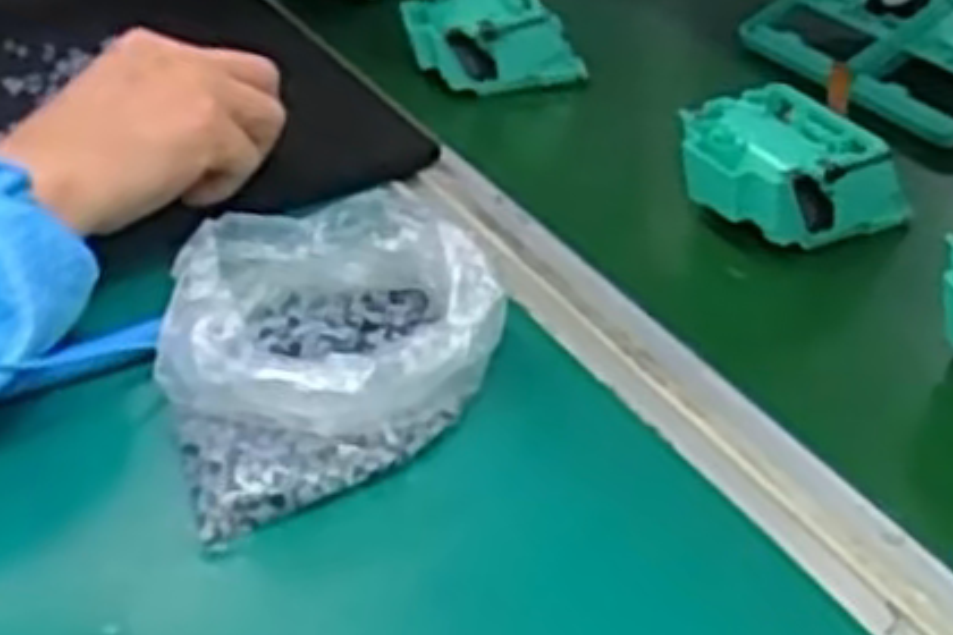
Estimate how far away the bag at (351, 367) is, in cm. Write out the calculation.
Opposite edges: (167, 407), (491, 263)
Actual size ~ 12.0 cm
Apparent size = sqrt((491 - 167)**2 + (407 - 263)**2) = 355 px
Focal length ~ 1530 px
Depth = focal length * actual size / apparent size = 1530 * 12.0 / 355 = 51.7 cm
